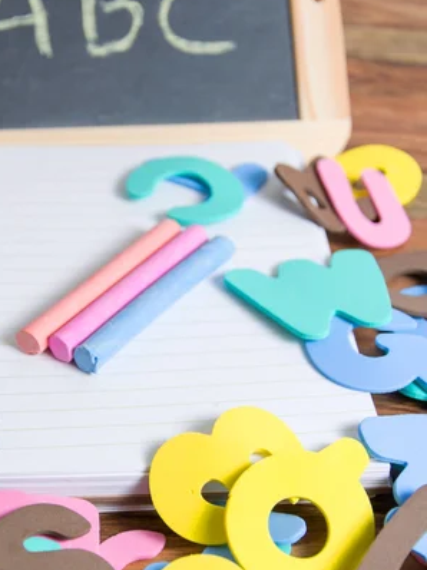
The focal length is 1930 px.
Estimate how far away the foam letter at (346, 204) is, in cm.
82.5
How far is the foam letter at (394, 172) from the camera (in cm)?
85.3
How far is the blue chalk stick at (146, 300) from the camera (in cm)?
76.2
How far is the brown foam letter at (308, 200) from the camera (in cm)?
81.9
